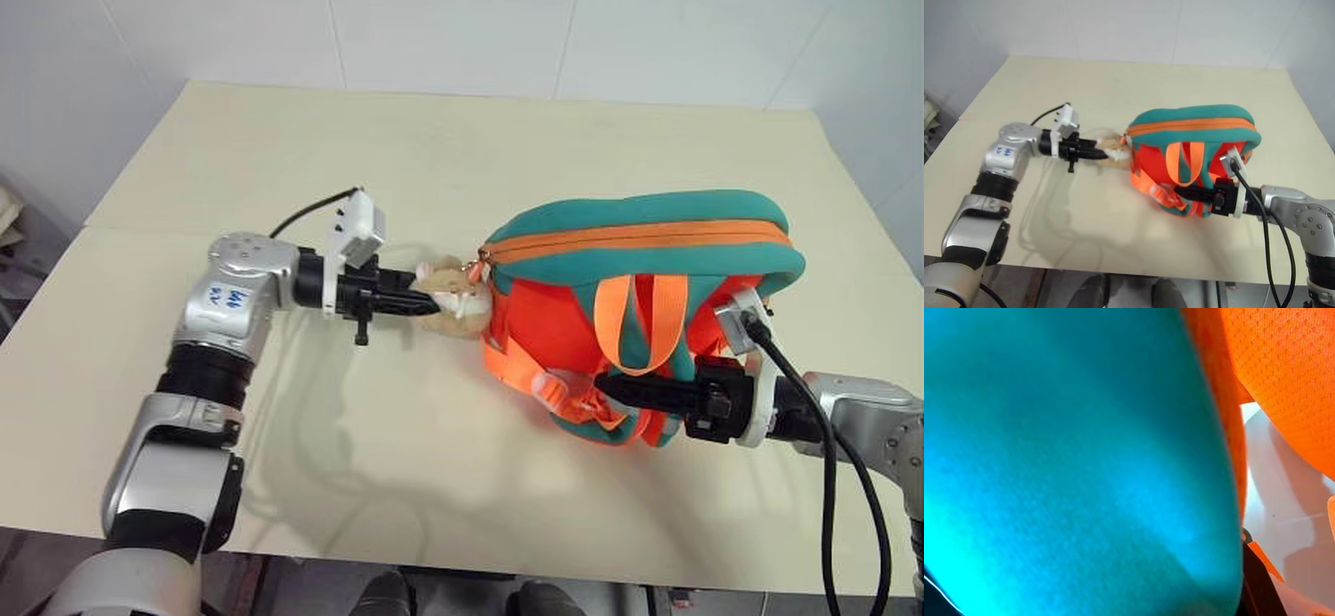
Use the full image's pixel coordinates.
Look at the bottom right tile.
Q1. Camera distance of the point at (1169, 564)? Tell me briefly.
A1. The point at (1169, 564) has a depth from the camera of 2.3 inches.

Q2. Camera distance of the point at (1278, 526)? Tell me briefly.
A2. The point at (1278, 526) has a depth from the camera of 8.9 inches.

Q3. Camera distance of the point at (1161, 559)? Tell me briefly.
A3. The point at (1161, 559) has a depth from the camera of 2.3 inches.

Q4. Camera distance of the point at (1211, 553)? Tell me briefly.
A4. The point at (1211, 553) has a depth from the camera of 2.4 inches.

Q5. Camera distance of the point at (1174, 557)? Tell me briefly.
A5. The point at (1174, 557) has a depth from the camera of 2.4 inches.

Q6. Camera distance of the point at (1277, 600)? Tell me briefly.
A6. The point at (1277, 600) has a depth from the camera of 2.6 inches.

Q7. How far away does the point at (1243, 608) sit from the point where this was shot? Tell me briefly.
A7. The point at (1243, 608) sits 2.5 inches from the camera.

